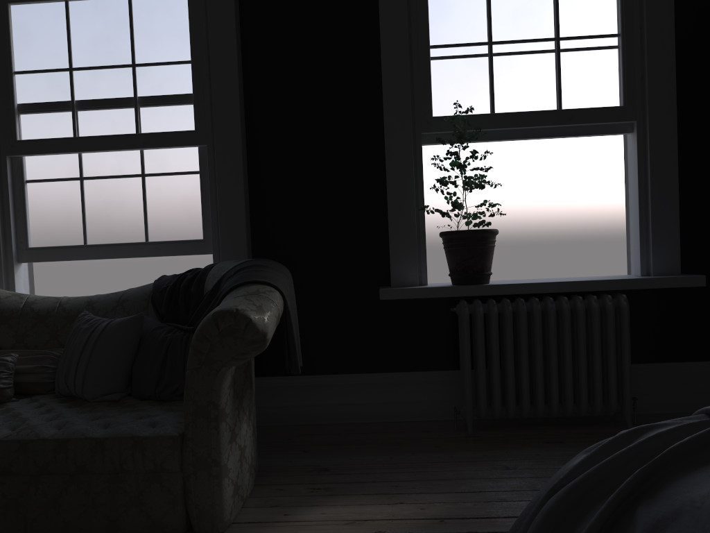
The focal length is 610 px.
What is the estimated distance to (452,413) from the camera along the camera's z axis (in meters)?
4.11

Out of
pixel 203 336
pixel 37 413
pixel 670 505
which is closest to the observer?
pixel 670 505

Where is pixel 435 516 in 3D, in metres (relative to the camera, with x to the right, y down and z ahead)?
(0.34, 1.02, 2.63)

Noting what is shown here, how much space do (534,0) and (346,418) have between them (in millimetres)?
2986

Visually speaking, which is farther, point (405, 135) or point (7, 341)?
point (405, 135)

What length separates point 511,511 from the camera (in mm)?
2648

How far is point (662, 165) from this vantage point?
3.88 m

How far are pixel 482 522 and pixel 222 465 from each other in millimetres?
1108

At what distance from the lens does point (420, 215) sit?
400cm

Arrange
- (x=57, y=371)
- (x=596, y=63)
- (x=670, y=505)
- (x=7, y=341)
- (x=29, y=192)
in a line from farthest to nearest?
1. (x=29, y=192)
2. (x=596, y=63)
3. (x=7, y=341)
4. (x=57, y=371)
5. (x=670, y=505)

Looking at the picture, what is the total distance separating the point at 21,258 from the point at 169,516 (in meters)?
2.50

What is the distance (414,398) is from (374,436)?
1.53 feet

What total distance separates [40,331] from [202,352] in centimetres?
157

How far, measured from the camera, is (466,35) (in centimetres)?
396

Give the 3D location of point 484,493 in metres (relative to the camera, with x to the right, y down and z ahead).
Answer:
(0.60, 1.00, 2.86)

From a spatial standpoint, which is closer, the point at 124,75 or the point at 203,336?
the point at 203,336

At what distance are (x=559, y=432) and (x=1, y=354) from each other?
328 centimetres

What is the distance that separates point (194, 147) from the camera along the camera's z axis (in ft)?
13.6

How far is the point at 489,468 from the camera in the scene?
318cm

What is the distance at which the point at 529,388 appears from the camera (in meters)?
3.75

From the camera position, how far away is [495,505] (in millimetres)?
2717

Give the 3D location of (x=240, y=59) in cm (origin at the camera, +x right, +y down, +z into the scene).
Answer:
(-76, -145, 407)

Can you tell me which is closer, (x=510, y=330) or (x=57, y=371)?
(x=57, y=371)
